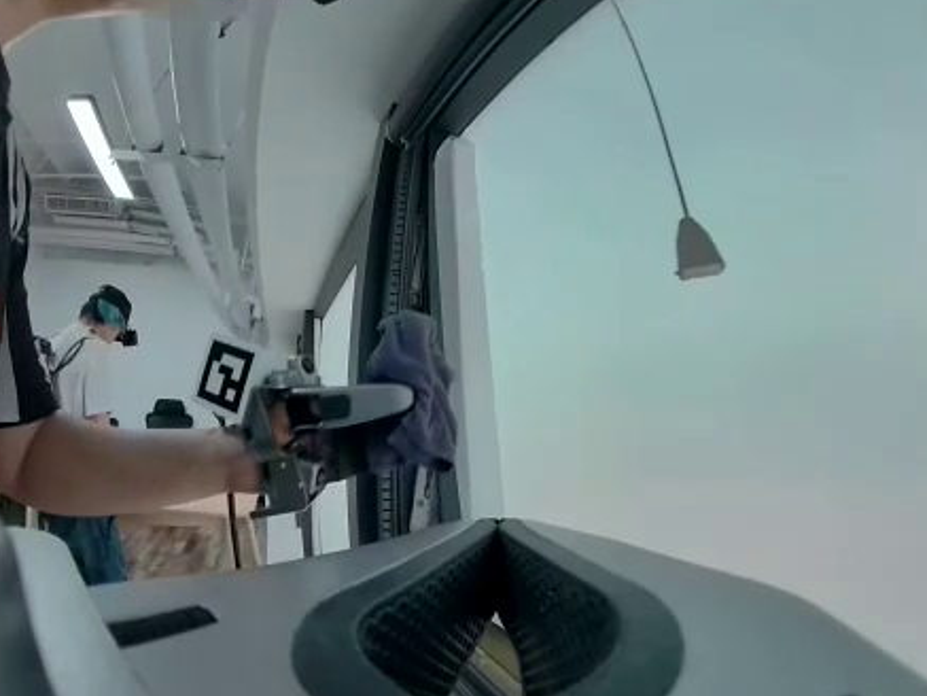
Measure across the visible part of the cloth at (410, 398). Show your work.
Actual size ~ 12.8 cm
Opposite edges: (408, 312), (413, 463)
Apparent size = sqrt((413 - 408)**2 + (463 - 312)**2) = 151 px
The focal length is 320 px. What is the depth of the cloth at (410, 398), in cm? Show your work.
Distance from the camera = focal length * actual size / apparent size = 320 * 12.8 / 151 = 27.1 cm
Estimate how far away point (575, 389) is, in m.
0.342
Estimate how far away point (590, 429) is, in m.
0.326
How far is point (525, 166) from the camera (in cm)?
39.2
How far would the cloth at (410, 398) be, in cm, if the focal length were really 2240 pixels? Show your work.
Distance from the camera = focal length * actual size / apparent size = 2240 * 12.8 / 151 = 189.9 cm
